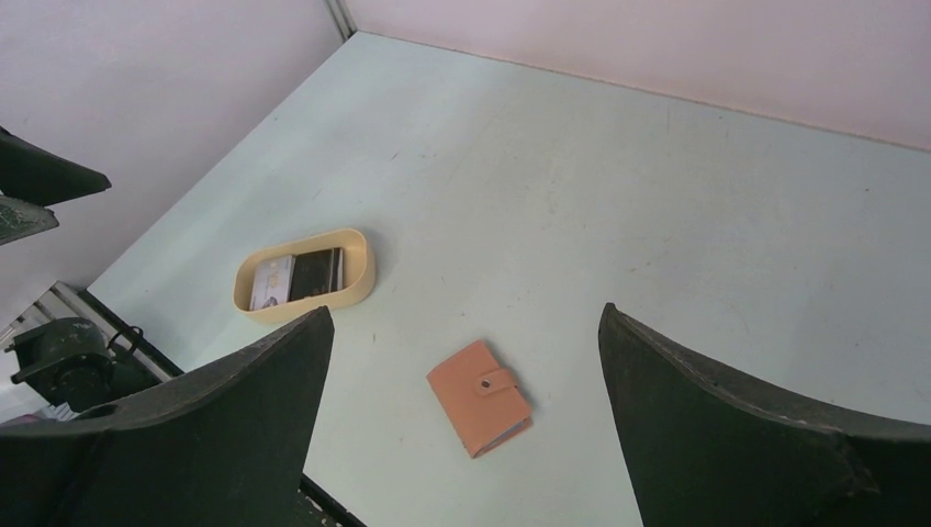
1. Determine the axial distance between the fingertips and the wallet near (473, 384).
140 millimeters
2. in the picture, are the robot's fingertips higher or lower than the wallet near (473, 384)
higher
